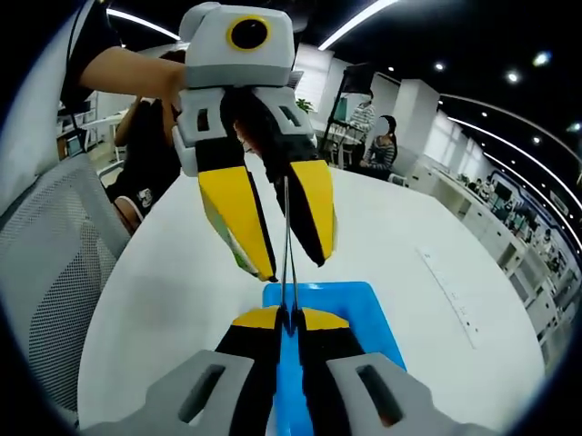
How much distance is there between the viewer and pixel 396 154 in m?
1.984

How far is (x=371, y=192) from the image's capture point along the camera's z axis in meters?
0.618

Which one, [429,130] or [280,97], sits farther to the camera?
[429,130]

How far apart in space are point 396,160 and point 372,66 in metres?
1.171

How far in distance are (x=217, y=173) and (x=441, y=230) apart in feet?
2.368

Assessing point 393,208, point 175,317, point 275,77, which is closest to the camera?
point 275,77

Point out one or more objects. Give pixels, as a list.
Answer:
- tweezers [287, 245]

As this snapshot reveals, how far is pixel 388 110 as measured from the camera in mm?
3619

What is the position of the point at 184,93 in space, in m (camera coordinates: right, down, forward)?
(-0.072, -0.086, 0.092)

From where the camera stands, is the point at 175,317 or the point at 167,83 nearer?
the point at 167,83

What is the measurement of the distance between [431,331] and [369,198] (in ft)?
1.424

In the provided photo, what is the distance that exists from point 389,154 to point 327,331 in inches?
87.77

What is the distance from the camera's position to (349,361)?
0.054 metres

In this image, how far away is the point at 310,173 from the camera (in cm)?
9.3

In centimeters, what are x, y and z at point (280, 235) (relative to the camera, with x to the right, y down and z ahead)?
(-2.0, 2.4, 31.9)

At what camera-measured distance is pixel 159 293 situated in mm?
174

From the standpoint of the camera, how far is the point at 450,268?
0.349 m

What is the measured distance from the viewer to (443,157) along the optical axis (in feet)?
12.638
